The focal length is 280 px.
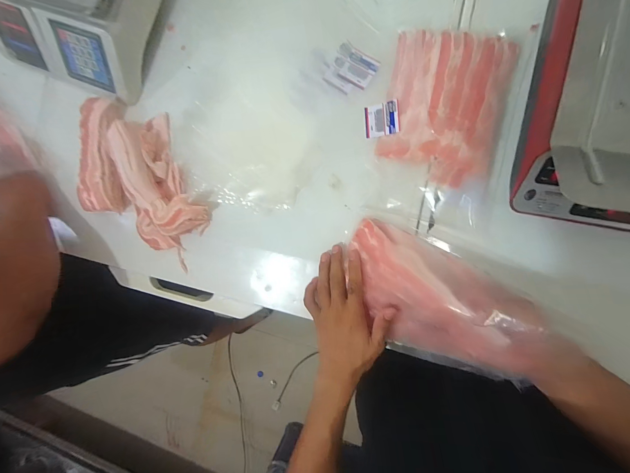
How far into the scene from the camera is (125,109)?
0.521 metres

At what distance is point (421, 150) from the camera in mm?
406

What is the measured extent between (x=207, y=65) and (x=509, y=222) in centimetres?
55.4

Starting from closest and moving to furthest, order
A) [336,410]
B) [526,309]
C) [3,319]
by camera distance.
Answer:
1. [526,309]
2. [336,410]
3. [3,319]

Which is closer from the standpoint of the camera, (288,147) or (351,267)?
(351,267)

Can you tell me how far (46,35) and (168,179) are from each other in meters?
0.327

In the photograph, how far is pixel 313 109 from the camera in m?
0.453

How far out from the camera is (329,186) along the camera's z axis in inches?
17.80

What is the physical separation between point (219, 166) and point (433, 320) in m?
0.404

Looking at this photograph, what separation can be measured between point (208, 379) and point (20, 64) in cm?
153.2

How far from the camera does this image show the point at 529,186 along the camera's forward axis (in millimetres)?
350

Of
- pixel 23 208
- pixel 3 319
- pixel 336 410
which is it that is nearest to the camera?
pixel 336 410

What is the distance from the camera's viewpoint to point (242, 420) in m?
1.487

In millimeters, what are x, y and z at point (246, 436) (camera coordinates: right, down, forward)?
(-365, 1061, 1469)

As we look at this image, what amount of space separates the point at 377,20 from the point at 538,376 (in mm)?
543

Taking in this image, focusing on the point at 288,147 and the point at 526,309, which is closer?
the point at 526,309

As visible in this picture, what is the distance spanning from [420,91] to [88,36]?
0.548 metres

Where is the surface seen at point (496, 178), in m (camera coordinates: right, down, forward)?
(0.261, -0.084, 0.397)

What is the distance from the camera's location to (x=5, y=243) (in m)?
0.459

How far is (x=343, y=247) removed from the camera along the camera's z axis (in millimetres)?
435

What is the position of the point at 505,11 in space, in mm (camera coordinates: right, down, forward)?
(280, -330, 407)

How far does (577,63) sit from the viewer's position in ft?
0.964

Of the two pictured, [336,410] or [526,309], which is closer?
[526,309]
